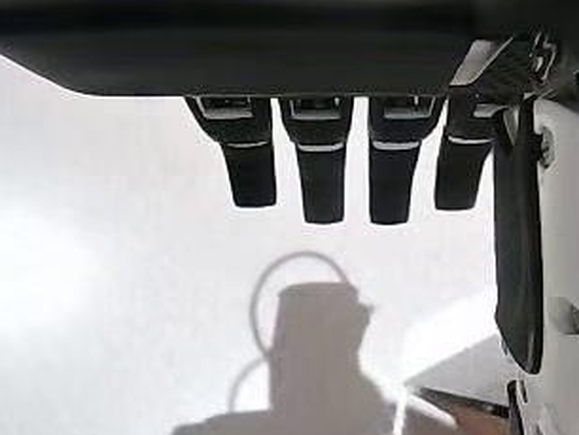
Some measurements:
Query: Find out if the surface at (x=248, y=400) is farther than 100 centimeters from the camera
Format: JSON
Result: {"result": false}
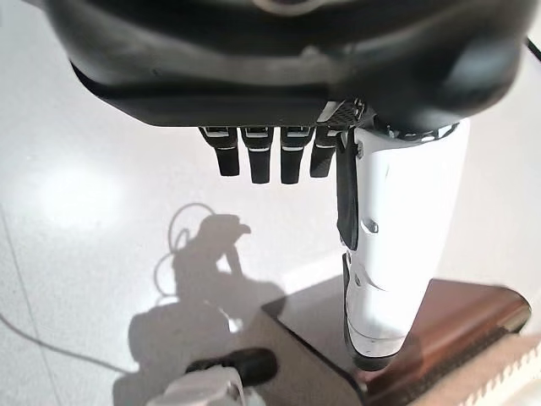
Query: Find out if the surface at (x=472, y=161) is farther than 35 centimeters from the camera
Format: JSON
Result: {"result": true}
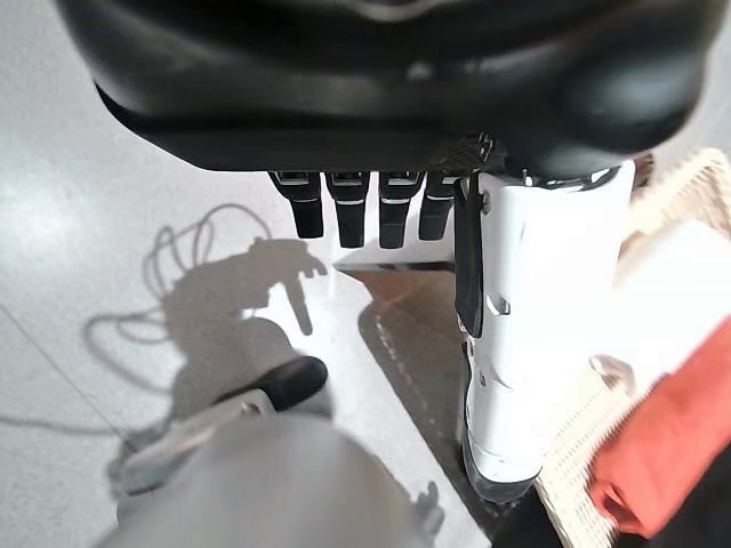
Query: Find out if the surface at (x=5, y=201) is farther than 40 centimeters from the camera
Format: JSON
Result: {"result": true}
